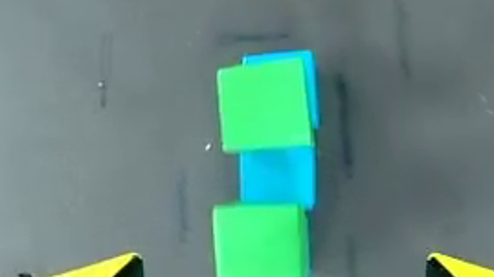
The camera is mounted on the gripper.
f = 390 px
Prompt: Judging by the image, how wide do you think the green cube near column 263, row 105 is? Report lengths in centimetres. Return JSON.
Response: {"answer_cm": 3.0}

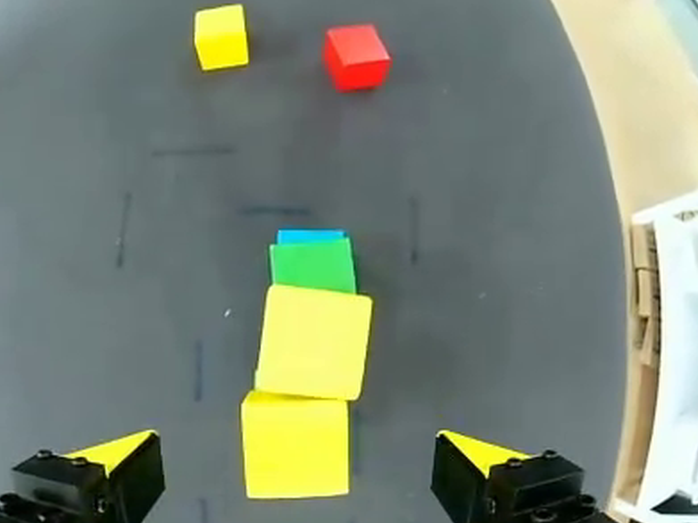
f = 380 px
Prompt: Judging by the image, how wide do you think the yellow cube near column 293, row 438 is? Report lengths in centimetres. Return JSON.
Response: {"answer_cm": 3.0}

